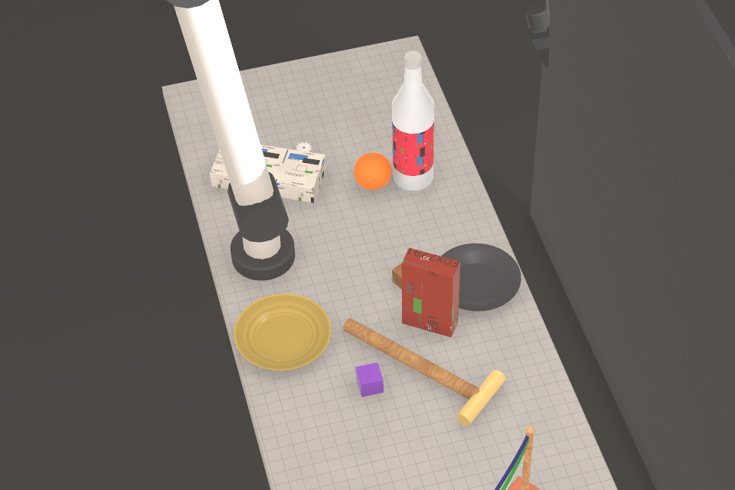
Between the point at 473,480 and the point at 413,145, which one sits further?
the point at 413,145

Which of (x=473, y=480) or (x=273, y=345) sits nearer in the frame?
(x=473, y=480)

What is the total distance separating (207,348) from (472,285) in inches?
36.54

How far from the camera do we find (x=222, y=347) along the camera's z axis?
11.785ft

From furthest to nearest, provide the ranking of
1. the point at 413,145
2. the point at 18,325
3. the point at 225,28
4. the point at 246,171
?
1. the point at 18,325
2. the point at 413,145
3. the point at 246,171
4. the point at 225,28

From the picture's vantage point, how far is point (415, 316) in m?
2.777

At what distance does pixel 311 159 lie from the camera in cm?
301.7

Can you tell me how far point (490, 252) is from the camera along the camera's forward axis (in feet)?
9.481

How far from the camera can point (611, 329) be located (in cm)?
339.1

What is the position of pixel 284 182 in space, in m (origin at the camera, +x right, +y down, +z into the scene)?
(-0.153, -0.115, 2.979)

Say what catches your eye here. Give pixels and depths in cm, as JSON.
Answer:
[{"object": "bottle", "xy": [413, 129], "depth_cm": 289.1}, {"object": "box", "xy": [430, 292], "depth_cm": 271.2}]

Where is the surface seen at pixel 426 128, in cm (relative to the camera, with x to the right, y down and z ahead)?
(10.6, -21.0, 290.2)

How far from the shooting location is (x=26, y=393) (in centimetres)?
352.1

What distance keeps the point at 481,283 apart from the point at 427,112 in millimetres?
319

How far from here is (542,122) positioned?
3563mm

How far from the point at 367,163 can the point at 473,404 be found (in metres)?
0.548

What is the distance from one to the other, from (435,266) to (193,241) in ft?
4.069

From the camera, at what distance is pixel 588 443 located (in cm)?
263.4
